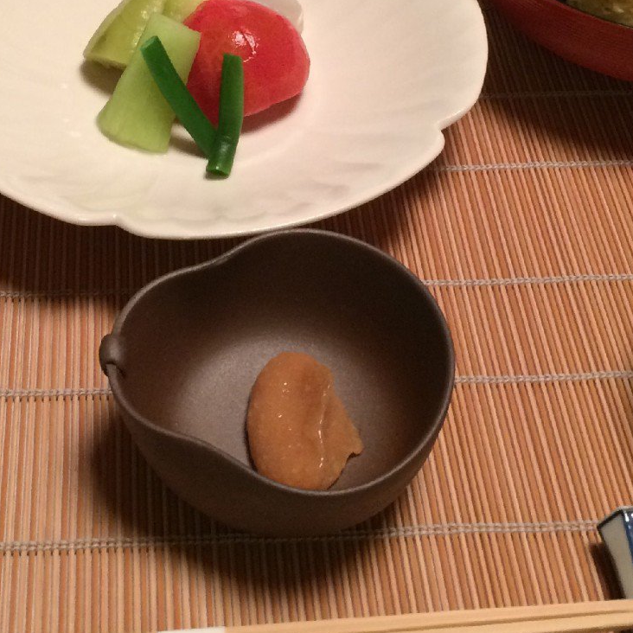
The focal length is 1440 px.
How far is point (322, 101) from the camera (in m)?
0.478
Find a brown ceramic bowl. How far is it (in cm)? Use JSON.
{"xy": [259, 320], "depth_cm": 41.4}
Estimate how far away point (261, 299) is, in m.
0.413
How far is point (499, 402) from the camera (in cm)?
41.7
